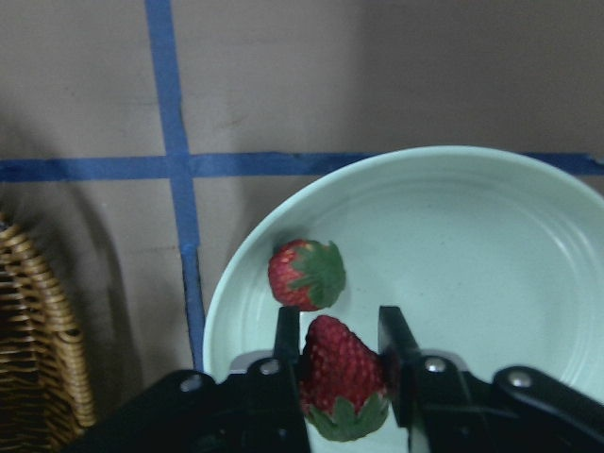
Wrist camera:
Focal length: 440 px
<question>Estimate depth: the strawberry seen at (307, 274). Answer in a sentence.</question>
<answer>The range from the camera to the strawberry seen at (307, 274) is 17.1 centimetres.</answer>
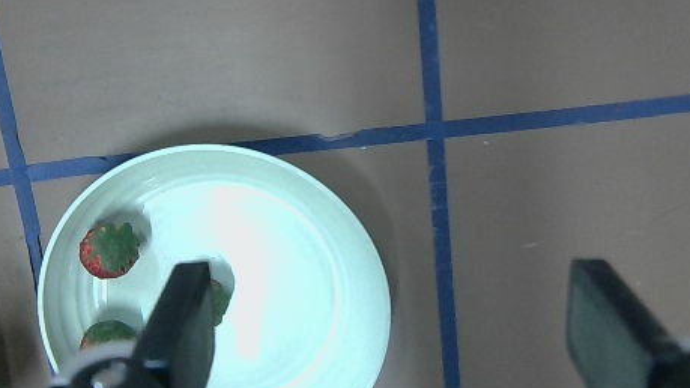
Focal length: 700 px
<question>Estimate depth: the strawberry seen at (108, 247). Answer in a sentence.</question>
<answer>The range from the camera to the strawberry seen at (108, 247) is 37.5 centimetres.</answer>
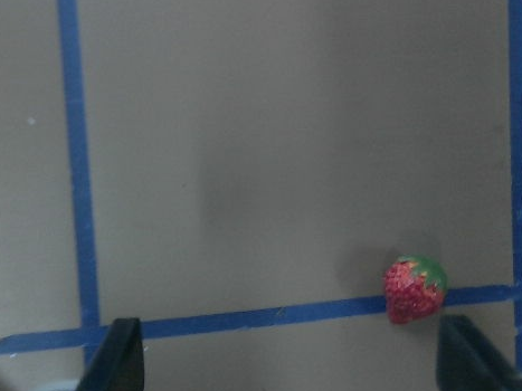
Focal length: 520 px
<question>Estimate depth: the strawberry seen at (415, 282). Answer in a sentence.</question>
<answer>The range from the camera to the strawberry seen at (415, 282) is 26.1 centimetres.</answer>
